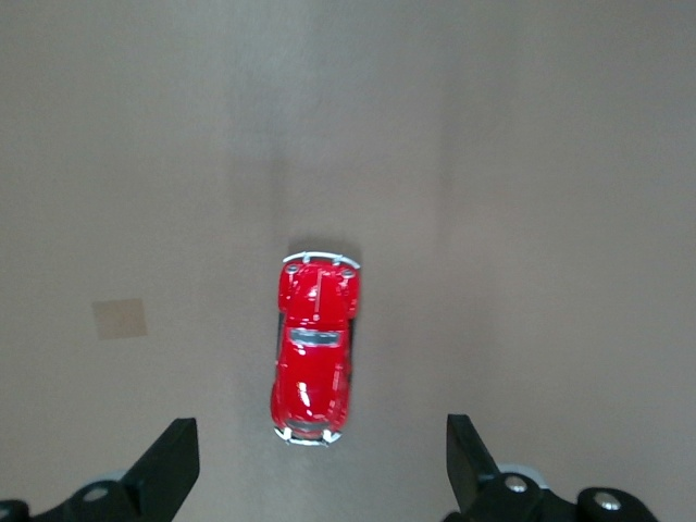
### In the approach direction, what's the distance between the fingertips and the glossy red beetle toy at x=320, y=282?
7.4 cm more.

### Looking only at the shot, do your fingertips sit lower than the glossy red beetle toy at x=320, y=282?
Yes.

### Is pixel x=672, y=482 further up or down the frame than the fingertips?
In the frame, pixel x=672, y=482 appears further down.

